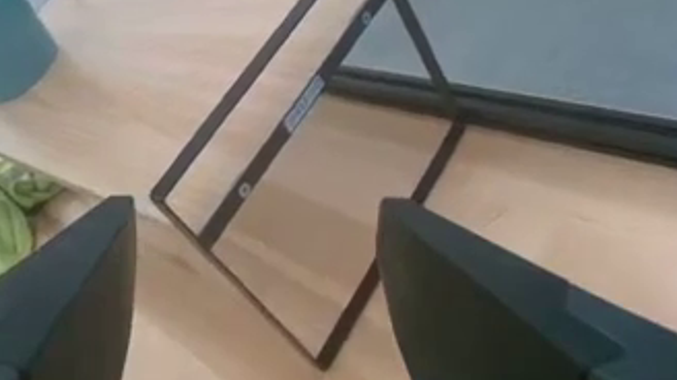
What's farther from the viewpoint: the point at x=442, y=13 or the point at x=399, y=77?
The point at x=442, y=13
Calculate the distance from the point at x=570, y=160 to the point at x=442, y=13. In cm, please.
155.8 cm
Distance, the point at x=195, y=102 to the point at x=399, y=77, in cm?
19.4 cm
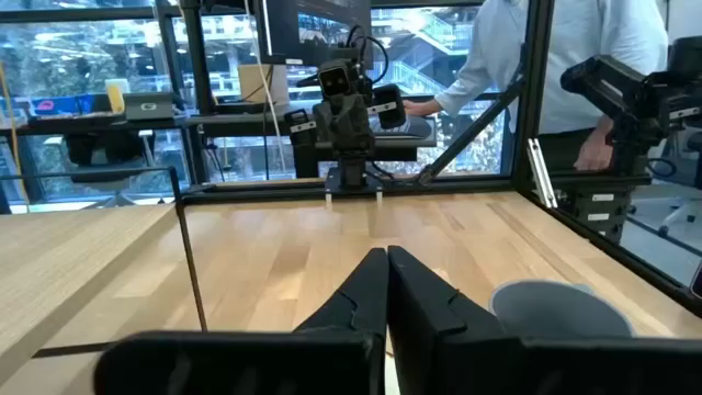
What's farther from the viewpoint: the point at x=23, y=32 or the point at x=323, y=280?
The point at x=23, y=32
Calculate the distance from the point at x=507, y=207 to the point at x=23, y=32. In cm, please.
328.5 cm
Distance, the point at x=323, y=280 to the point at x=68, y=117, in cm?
180.1 cm
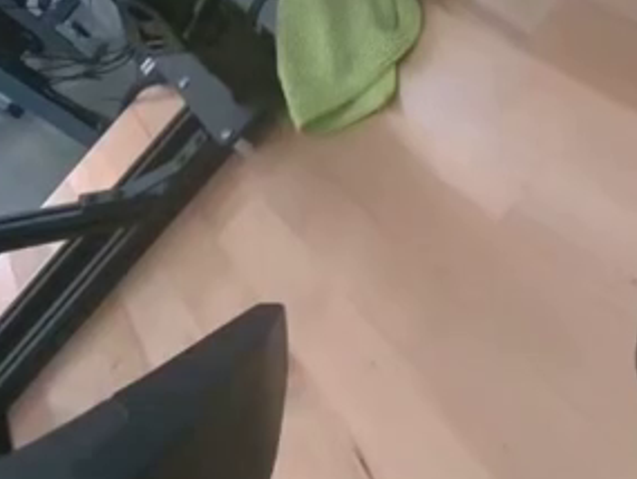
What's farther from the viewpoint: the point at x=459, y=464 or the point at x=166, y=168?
The point at x=166, y=168
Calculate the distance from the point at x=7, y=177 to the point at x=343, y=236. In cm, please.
234.2 cm
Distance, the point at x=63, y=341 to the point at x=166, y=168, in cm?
16.3 cm
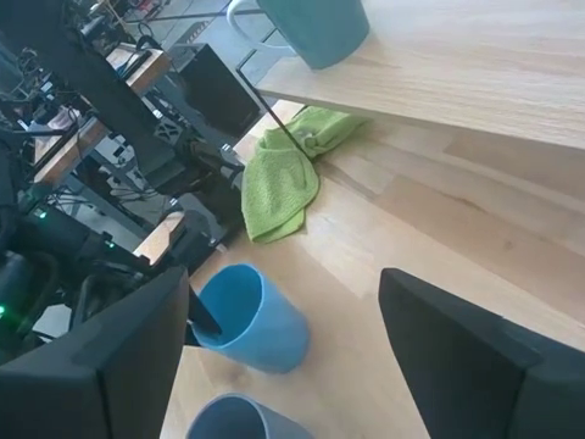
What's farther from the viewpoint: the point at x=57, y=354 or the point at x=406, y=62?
The point at x=406, y=62
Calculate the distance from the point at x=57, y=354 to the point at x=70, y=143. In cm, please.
175.8 cm
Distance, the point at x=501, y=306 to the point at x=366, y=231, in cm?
16.1 cm
